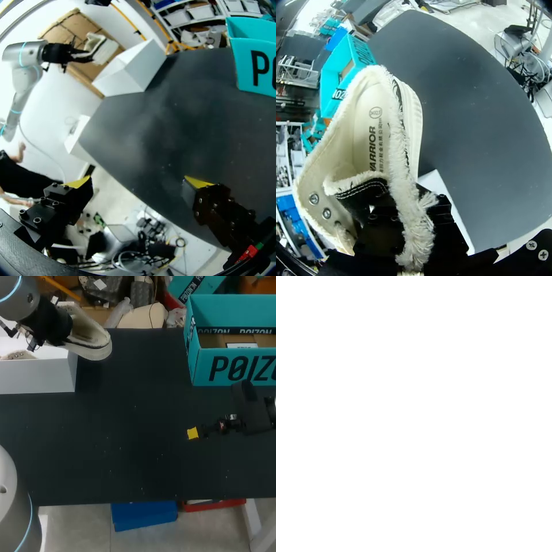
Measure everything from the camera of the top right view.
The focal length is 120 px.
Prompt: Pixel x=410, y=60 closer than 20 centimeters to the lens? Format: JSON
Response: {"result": false}

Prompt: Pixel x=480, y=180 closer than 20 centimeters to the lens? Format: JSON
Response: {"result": false}

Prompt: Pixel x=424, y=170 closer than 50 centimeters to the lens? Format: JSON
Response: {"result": true}

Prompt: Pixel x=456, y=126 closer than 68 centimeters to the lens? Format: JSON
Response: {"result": true}

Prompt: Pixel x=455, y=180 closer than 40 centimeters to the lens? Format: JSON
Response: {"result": true}

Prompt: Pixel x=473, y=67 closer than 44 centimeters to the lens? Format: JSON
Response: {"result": true}

